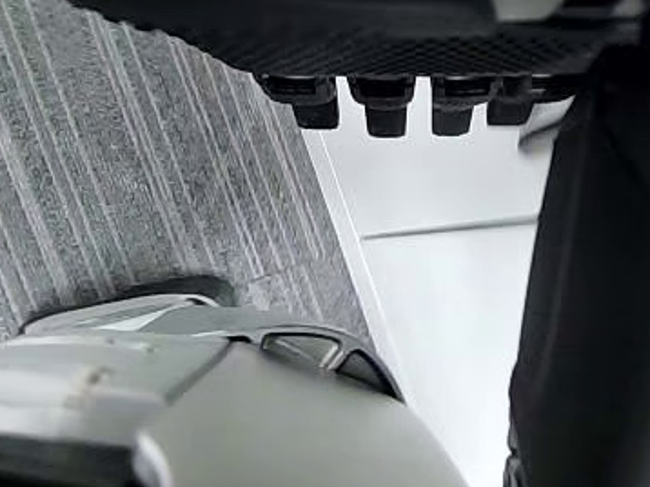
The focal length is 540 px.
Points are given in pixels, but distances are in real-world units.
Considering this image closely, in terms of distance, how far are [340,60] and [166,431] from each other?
0.180 feet

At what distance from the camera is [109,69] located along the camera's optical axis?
592 mm

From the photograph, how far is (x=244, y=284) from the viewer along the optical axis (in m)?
0.628

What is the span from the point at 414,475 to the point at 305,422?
0.066 ft

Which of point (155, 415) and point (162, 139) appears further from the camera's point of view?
point (162, 139)

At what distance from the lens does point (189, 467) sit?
7.1 centimetres

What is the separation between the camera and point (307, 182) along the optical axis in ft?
2.068

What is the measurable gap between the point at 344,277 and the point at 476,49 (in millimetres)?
585

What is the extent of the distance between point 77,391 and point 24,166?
1.866 ft

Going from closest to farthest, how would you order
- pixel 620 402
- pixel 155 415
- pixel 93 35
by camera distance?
pixel 620 402 → pixel 155 415 → pixel 93 35

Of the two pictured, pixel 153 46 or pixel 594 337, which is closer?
pixel 594 337

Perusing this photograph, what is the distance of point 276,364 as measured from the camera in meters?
0.116

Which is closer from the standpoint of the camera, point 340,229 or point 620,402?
point 620,402

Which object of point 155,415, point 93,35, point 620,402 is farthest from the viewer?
point 93,35

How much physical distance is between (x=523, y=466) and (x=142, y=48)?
614 millimetres

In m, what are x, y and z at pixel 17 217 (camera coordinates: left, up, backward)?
(0.296, 0.028, -0.588)

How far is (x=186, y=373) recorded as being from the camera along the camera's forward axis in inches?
3.85

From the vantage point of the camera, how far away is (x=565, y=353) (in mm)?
57

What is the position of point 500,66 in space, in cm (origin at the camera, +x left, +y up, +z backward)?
(-2.3, 2.4, -6.9)

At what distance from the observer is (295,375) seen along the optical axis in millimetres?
115

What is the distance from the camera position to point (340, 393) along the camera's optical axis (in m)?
0.116

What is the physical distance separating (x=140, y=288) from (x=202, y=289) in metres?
0.061

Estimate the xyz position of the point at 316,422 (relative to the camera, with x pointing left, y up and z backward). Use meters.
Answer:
(0.001, -0.031, -0.097)
